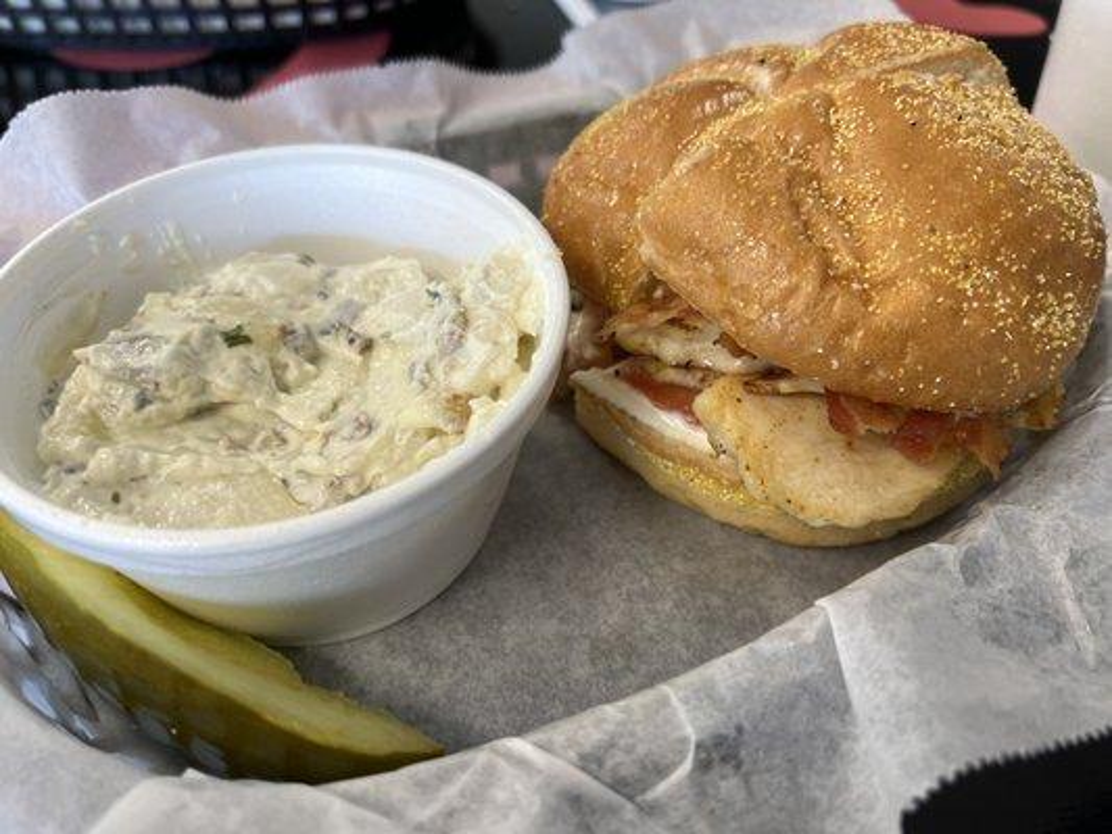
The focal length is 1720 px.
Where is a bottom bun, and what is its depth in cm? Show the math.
Pixel: (731, 493)
Opposite edges: (576, 418), (960, 501)
Size in pixels = sqrt((960 - 576)^2 + (501 - 418)^2) = 393 px
Actual size ≈ 8.7 cm
Depth = focal length * actual size / size in pixels = 1720 * 8.7 / 393 = 38.1 cm
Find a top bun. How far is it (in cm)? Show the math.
Pixel: (862, 226)
Opposite edges: (553, 180), (1100, 259)
Size in pixels = sqrt((1100 - 553)^2 + (259 - 180)^2) = 553 px
Actual size ≈ 11.0 cm
Depth = focal length * actual size / size in pixels = 1720 * 11.0 / 553 = 34.2 cm
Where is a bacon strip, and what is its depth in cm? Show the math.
Pixel: (921, 430)
Opposite edges: (827, 409), (1010, 447)
Size in pixels = sqrt((1010 - 827)^2 + (447 - 409)^2) = 187 px
Actual size ≈ 3.9 cm
Depth = focal length * actual size / size in pixels = 1720 * 3.9 / 187 = 35.9 cm
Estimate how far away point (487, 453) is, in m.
0.330
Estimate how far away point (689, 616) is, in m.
0.367
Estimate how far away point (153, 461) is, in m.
0.335
